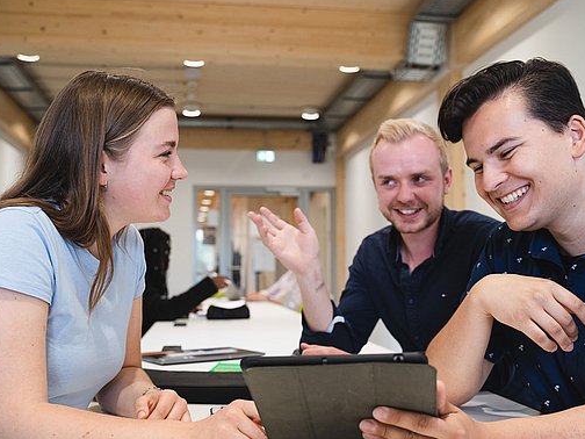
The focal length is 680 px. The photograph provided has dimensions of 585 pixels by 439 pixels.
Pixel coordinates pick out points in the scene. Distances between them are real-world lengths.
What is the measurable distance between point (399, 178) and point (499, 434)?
1404 millimetres

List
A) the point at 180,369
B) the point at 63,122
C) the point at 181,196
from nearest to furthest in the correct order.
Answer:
the point at 63,122
the point at 180,369
the point at 181,196

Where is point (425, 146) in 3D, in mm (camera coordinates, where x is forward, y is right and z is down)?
(2348, 457, -250)

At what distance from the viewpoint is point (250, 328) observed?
12.0 ft

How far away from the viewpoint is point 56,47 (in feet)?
19.7

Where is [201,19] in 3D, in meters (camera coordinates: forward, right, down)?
(6.14, -0.81, -1.79)

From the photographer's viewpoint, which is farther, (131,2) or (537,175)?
(131,2)

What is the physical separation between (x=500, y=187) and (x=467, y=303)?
288mm

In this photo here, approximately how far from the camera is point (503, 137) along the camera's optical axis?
1.52 meters

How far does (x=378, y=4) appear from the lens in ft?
20.3

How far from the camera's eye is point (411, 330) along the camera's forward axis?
7.91ft

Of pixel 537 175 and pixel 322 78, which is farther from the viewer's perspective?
pixel 322 78

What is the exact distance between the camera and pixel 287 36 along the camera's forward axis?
6220mm

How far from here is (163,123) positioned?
1.59m

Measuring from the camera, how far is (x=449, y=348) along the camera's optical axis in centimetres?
148

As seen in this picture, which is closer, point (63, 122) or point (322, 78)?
point (63, 122)

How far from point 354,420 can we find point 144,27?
5.61 metres

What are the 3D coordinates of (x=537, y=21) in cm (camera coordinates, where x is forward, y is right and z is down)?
(501, 181, -146)

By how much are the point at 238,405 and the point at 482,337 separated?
573 millimetres

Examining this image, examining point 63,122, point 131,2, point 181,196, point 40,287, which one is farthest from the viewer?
point 181,196

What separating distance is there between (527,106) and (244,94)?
801 centimetres

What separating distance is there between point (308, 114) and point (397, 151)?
25.5 ft

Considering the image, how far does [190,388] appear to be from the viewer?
168cm
